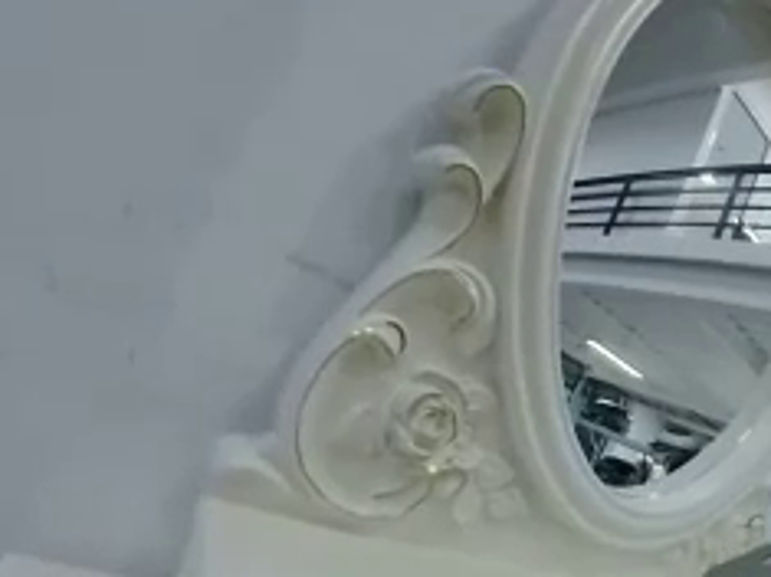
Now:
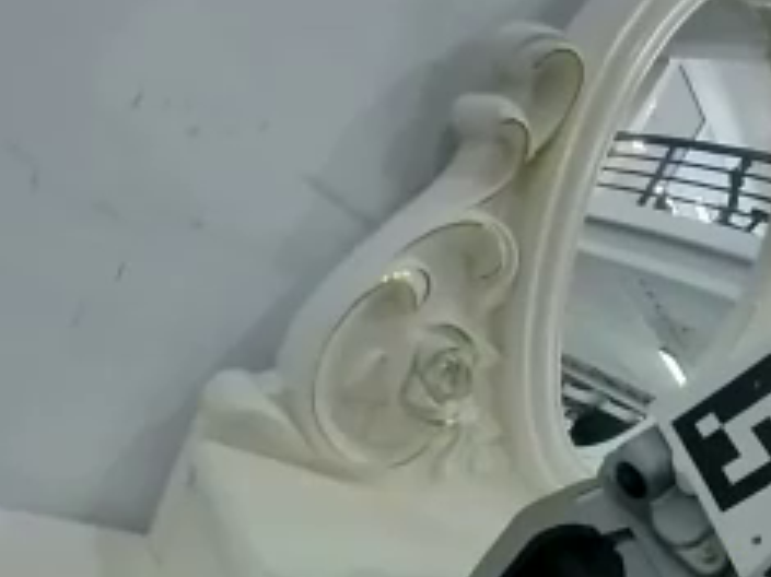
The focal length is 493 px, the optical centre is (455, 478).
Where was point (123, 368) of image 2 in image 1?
[139, 438]
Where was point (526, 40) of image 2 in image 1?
[465, 85]
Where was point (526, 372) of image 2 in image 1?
[527, 412]
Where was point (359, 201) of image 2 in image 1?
[337, 268]
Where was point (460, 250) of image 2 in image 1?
[432, 299]
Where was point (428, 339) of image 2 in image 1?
[409, 388]
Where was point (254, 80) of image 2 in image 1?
[224, 175]
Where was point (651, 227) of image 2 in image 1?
[726, 259]
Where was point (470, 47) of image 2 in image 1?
[426, 105]
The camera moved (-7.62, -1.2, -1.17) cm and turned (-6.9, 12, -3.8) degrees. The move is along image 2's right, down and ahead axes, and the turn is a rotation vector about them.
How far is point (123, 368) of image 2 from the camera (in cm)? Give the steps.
Match in image 1: (139, 438)
Lens distortion: too large to triangulate
Depth: about 26.9 cm
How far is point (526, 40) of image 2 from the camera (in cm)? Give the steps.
Match in image 1: (465, 85)
Lens distortion: too large to triangulate
Depth: about 25.8 cm
